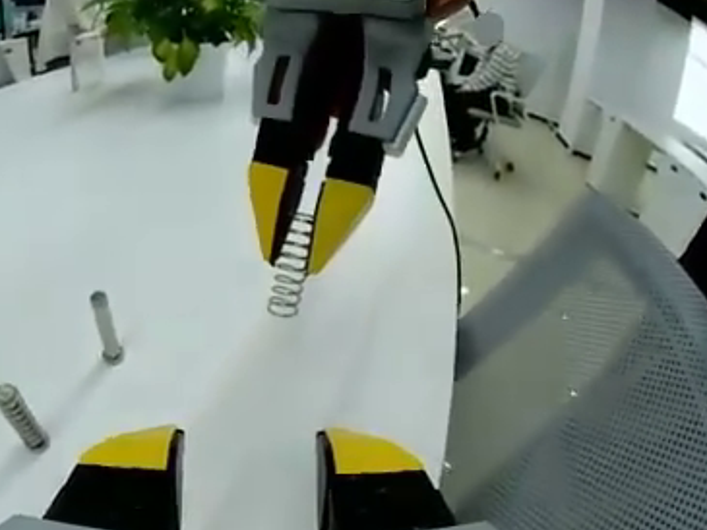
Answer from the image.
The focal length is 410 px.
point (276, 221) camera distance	185 millimeters
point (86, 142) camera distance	516 millimeters
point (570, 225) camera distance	283 millimeters
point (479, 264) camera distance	2020 millimeters
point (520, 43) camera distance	4380 millimeters
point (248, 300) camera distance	321 millimeters
